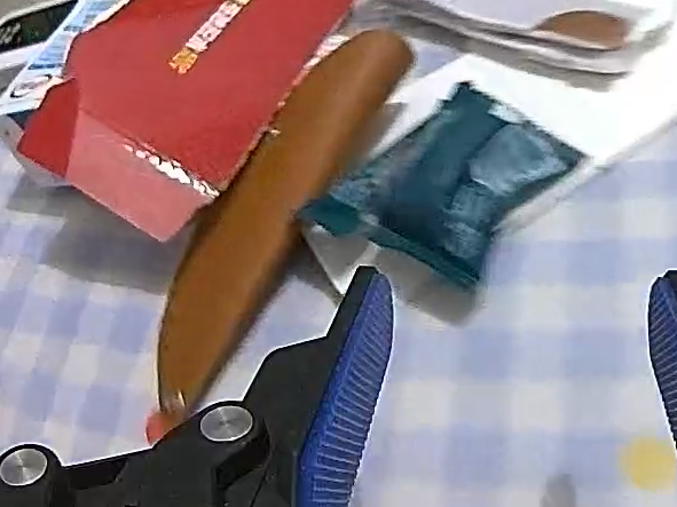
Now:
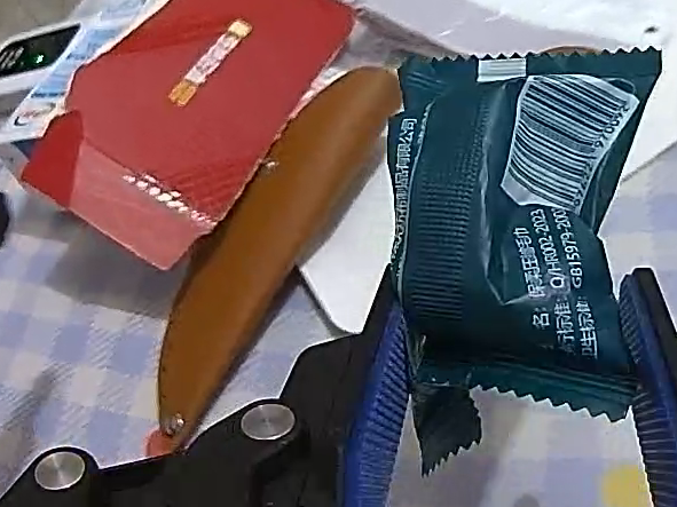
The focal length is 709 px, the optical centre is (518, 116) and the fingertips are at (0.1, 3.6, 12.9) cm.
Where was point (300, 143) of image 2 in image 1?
[305, 110]
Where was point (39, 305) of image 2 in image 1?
[36, 281]
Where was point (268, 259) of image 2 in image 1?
[273, 229]
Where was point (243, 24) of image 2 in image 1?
out of view
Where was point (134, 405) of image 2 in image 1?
[133, 384]
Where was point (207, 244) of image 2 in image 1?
[210, 214]
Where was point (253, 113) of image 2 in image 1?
[256, 81]
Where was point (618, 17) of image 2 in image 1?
out of view
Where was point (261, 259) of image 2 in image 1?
[266, 229]
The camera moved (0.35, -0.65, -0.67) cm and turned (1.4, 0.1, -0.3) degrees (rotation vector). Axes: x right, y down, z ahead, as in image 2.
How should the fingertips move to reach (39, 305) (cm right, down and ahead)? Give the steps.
Same point in image 1: (36, 281)
Lens distortion: too large to triangulate
Estimated depth ~ 22.6 cm
Right of the camera ~ -19.0 cm
Down from the camera ~ 7.4 cm
From the fingertips = (right, down, depth) - fingertips = (-19.0, 7.4, 22.6) - (0.1, 3.6, 12.9) = (-19.1, 3.8, 9.7) cm
Between the fingers? no
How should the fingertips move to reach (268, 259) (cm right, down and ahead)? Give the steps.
Same point in image 1: (273, 229)
Lens distortion: too large to triangulate
Estimated depth ~ 21.3 cm
Right of the camera ~ -8.0 cm
Down from the camera ~ 4.6 cm
From the fingertips = (right, down, depth) - fingertips = (-8.0, 4.6, 21.3) - (0.1, 3.6, 12.9) = (-8.1, 1.0, 8.4) cm
Between the fingers? no
